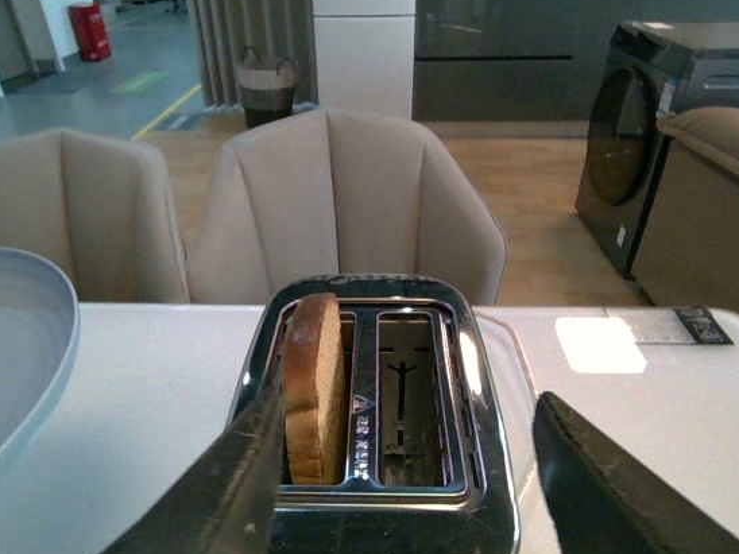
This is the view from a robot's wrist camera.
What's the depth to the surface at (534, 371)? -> Its depth is about 60.1 cm.
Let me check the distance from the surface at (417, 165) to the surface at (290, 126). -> 21.2 cm or so.
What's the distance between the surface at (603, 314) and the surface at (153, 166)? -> My estimate is 66.1 cm.
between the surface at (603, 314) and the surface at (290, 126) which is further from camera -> The surface at (290, 126) is the farther one.
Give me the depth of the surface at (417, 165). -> Looks like 88.0 cm.
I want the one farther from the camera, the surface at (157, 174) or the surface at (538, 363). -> The surface at (157, 174) is further.
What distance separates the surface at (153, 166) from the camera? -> I'd estimate 78.7 cm.
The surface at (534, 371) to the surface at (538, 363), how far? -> About 1.5 cm, straight-line.
